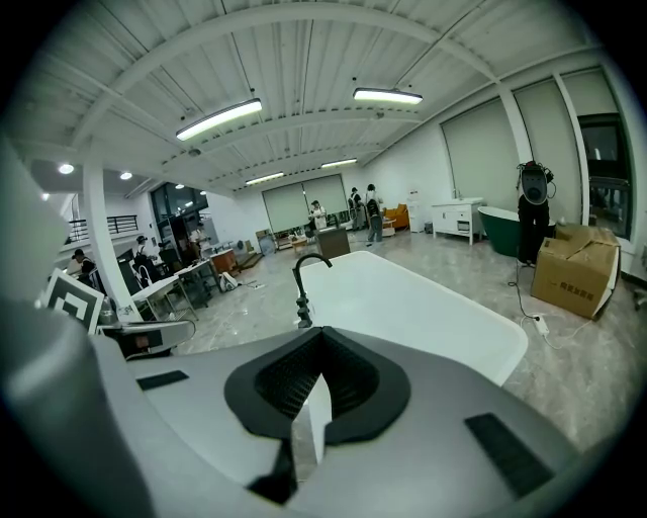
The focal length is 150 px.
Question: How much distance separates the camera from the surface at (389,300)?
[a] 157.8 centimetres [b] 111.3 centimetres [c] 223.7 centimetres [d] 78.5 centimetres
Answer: [b] 111.3 centimetres

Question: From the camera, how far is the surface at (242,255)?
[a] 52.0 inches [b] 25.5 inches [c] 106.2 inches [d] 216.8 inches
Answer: [d] 216.8 inches

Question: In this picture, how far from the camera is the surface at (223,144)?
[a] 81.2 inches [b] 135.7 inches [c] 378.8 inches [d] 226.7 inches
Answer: [a] 81.2 inches

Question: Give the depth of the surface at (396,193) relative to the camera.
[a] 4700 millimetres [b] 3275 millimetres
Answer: [a] 4700 millimetres

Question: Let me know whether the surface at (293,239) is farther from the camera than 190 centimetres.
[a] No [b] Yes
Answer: [b] Yes

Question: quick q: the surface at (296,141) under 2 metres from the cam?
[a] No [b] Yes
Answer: [a] No

